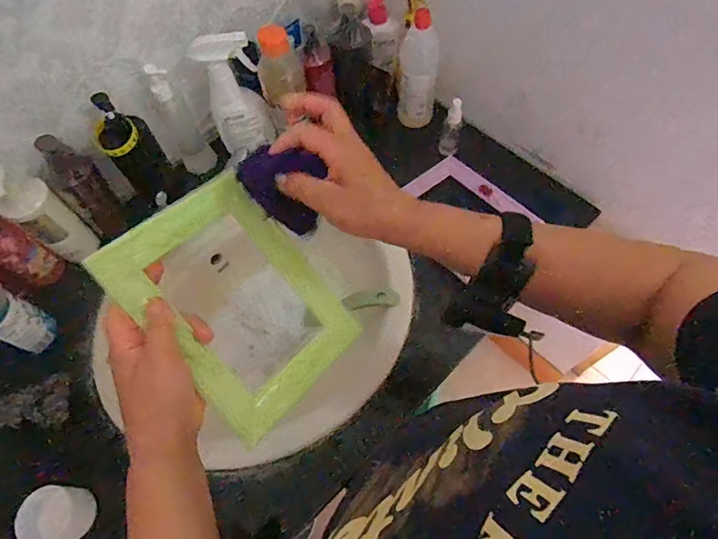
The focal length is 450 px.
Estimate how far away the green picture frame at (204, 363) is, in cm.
41.0
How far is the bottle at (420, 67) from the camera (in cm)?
75.0
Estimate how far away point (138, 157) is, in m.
0.662
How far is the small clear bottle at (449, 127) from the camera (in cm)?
75.3
